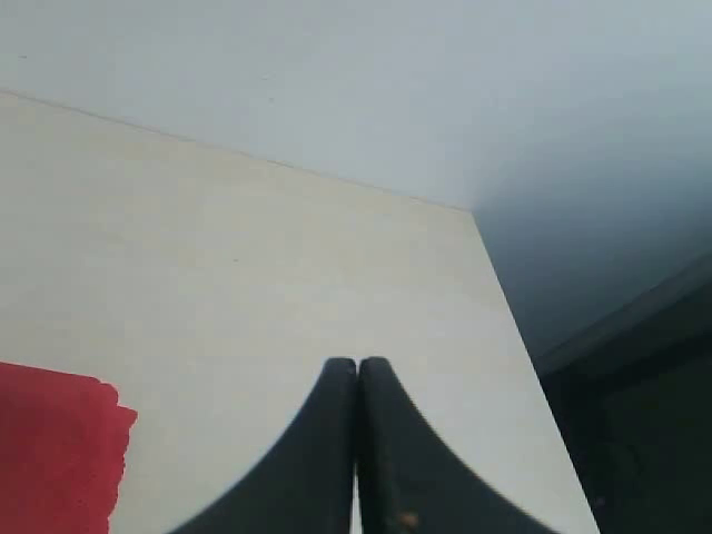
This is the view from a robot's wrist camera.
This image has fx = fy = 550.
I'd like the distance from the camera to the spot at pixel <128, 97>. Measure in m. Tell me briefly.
It's about 0.514 m away.

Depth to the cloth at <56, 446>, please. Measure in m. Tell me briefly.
I'd say 0.339 m.

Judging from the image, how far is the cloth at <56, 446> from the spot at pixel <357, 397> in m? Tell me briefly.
Close to 0.317 m.

